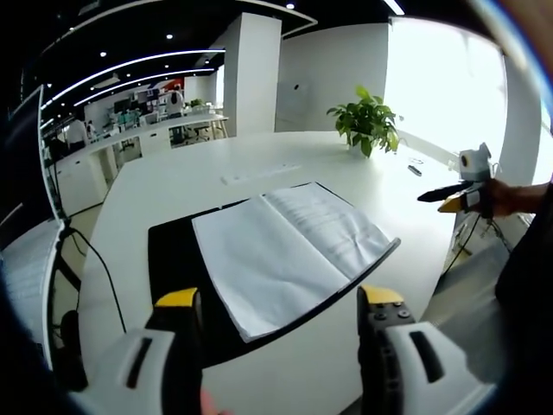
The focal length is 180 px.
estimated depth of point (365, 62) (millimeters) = 1801
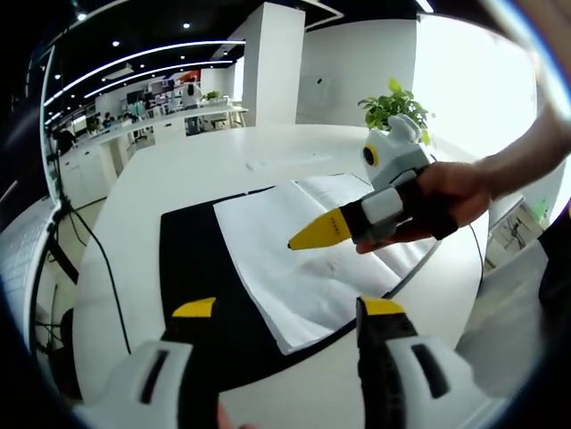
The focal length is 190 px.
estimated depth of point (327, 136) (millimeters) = 915
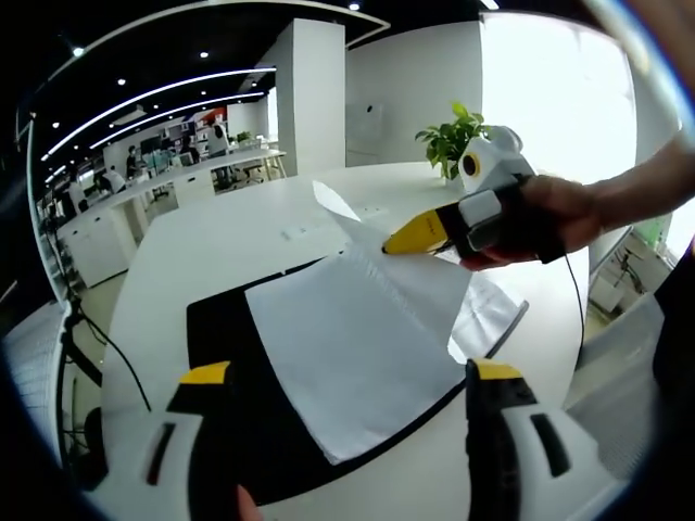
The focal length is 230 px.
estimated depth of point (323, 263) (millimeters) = 405
